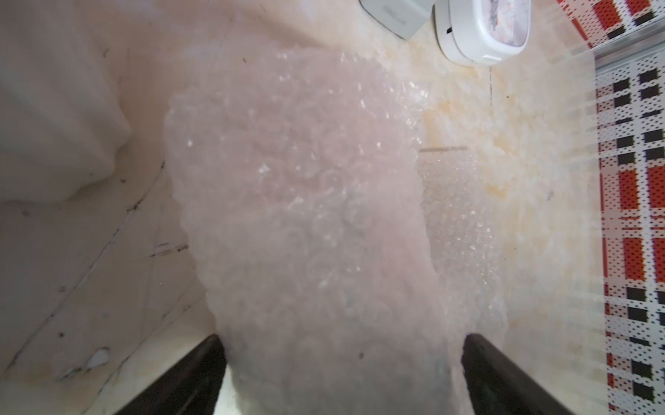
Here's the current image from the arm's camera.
**I need to know: is the spot at pixel x=480, y=229 over 0.1 m from the camera? Answer yes or no.**
yes

**I need to know: is the spot at pixel x=570, y=301 over 0.7 m from the camera? Answer yes or no.**
no

**I need to know: is the spot at pixel x=581, y=301 over 0.8 m from the camera? Answer yes or no.**
no

**I need to know: is the spot at pixel x=197, y=6 over 0.05 m from the camera? Answer yes or no.**
yes

**I need to know: is the spot at pixel x=487, y=388 over 0.2 m from the camera? Answer yes or no.**
no

